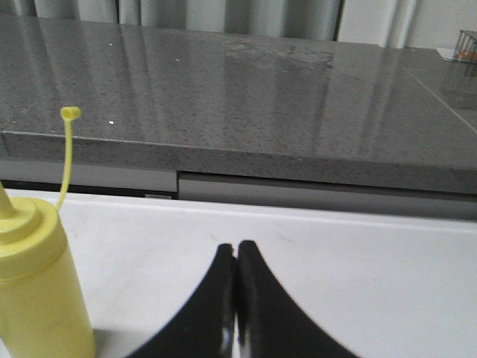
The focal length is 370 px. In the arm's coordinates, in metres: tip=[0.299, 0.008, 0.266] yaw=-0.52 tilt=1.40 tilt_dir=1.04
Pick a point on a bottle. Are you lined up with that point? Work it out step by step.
Bottle: at (45, 324)
Going straight down, the gripper lands: below the image
Error right in the image ≈ -0.137 m
Error up in the image ≈ 0.089 m
Image right, in the arm's axes = (cos(yaw), sin(yaw)) = (cos(-0.52), sin(-0.52)) = (0.868, -0.497)
Image up, in the arm's axes = (-sin(yaw), cos(yaw)) = (0.497, 0.868)
Move = error right × image right + error up × image up = -0.137 × (0.868, -0.497) + 0.089 × (0.497, 0.868) = (-0.075, 0.145) m
New position = tip + move = (0.299, 0.008) + (-0.075, 0.145) = (0.224, 0.153) m
Length of the move = √((-0.075)² + 0.145²) = 0.163 m
Lined up (within 0.02 m)? 0.163 ≥ 0.02, so no
